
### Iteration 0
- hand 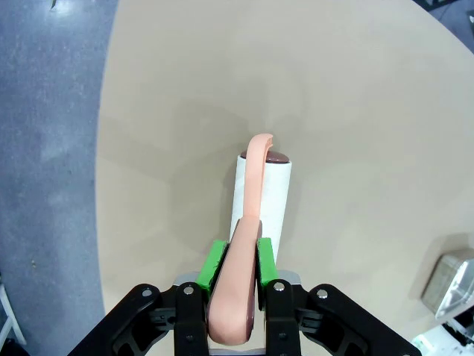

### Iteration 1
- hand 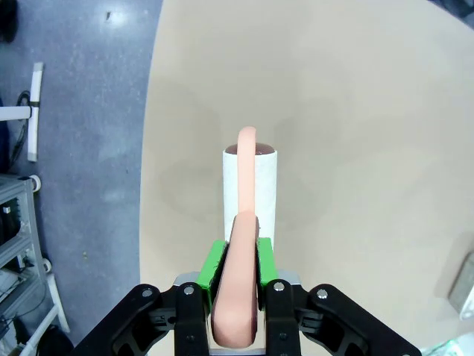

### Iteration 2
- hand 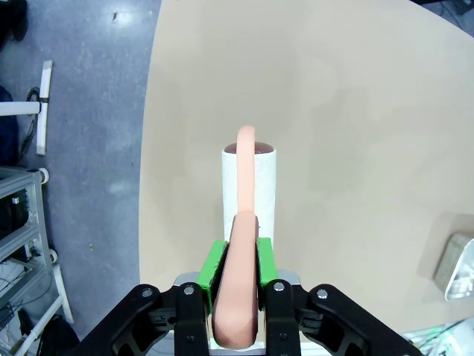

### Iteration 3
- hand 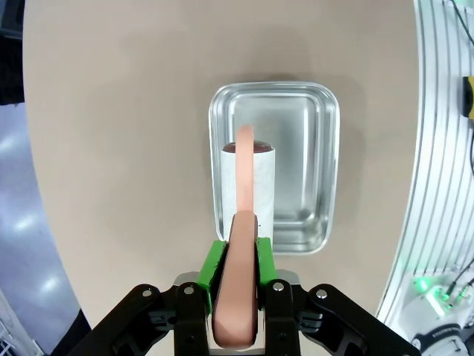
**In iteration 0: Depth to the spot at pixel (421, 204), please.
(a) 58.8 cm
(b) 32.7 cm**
(b)

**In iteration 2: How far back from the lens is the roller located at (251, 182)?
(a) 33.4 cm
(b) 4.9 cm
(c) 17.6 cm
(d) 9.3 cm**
(c)

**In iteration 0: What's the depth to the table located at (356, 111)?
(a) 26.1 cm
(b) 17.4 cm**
(a)

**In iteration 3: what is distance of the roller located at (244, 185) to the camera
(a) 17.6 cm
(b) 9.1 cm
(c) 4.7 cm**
(a)

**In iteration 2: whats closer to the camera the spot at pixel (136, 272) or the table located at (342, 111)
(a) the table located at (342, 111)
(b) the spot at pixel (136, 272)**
(a)

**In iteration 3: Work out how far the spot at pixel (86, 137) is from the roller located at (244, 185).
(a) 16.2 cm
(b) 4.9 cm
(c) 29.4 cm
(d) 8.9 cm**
(c)

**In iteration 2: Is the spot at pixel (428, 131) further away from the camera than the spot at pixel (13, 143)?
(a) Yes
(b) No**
(b)

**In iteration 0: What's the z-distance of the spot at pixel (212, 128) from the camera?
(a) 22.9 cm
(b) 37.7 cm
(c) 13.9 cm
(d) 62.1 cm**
(a)

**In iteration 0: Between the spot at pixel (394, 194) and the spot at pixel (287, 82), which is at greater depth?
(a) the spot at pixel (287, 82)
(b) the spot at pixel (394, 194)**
(b)

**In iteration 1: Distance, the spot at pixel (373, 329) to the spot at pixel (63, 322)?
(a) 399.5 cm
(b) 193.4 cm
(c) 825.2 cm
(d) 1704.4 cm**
(b)

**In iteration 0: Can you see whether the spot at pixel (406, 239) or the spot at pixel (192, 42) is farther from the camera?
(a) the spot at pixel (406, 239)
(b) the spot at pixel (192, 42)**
(a)

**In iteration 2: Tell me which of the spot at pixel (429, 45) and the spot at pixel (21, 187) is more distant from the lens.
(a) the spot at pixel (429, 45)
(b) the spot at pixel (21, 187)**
(b)

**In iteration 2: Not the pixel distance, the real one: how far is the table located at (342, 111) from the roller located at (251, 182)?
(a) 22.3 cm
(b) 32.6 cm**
(a)

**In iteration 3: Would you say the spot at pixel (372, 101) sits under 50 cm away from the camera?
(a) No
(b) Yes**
(b)

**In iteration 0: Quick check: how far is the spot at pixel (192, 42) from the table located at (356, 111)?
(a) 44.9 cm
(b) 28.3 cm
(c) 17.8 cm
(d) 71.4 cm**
(c)

